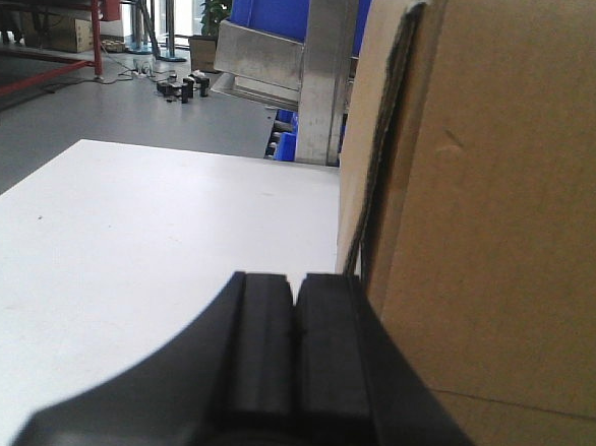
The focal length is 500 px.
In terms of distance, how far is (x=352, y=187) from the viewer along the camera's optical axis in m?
0.243

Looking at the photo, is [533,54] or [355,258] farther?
[355,258]

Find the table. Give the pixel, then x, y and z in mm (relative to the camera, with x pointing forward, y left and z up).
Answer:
(155, 225), at (526, 150, -2)

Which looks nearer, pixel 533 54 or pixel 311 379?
pixel 311 379

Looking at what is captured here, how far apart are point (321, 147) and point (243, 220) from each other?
22.3 cm

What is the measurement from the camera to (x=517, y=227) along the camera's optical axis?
152 mm

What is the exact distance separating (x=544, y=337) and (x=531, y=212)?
64mm

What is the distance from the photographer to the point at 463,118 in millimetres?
142

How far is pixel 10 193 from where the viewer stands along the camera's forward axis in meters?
0.571

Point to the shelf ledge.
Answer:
(260,62)

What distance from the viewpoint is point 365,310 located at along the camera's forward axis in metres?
0.100

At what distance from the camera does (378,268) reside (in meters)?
0.178

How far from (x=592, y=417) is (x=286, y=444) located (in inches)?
7.91

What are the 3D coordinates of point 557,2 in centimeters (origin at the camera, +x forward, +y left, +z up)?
(13.4, -6.9, 5.8)

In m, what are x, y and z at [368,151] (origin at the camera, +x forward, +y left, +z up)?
(0.186, -0.026, 0.026)

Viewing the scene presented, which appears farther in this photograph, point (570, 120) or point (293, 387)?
point (570, 120)

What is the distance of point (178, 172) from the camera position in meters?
0.667

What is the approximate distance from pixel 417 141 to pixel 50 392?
29.0cm

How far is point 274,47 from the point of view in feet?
2.259

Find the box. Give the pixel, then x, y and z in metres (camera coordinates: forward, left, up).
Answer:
[499,183], at (0.145, -0.057, 0.011)
